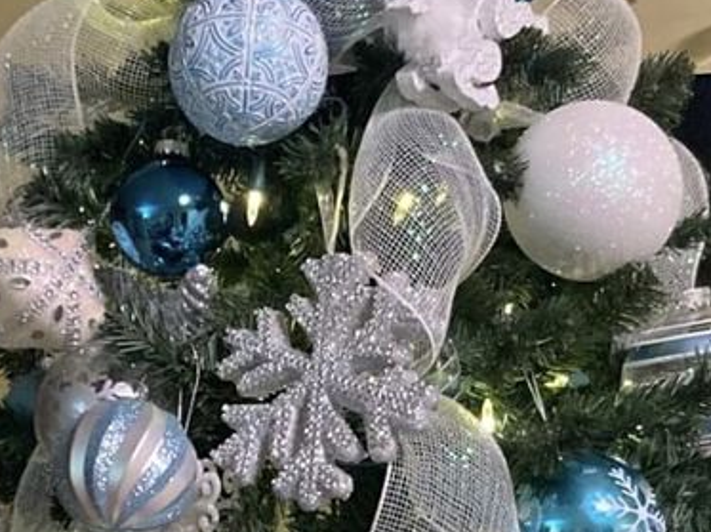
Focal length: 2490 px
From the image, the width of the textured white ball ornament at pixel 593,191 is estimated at 3.7 inches.
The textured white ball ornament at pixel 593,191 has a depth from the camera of 49.6 inches.
